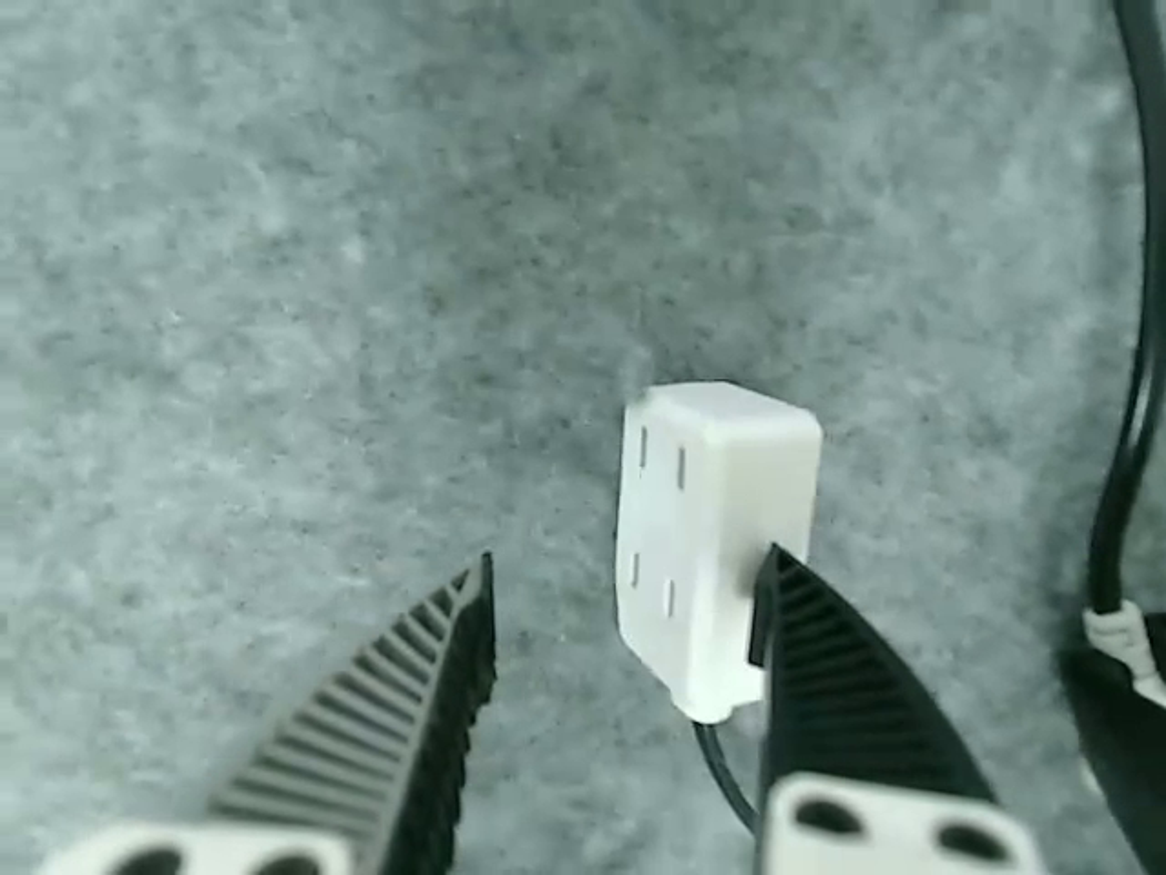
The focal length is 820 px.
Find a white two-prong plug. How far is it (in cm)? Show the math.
Pixel: (718, 478)
Endpoints: (697, 720), (727, 384)
Size in the image = sqrt((727 - 697)^2 + (720 - 384)^2) = 337 px
True size: about 5.5 cm
Distance = focal length * true size / size in the image = 820 * 5.5 / 337 = 13.4 cm
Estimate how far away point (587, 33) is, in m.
0.131
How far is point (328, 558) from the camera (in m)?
0.146
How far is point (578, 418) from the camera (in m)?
0.144
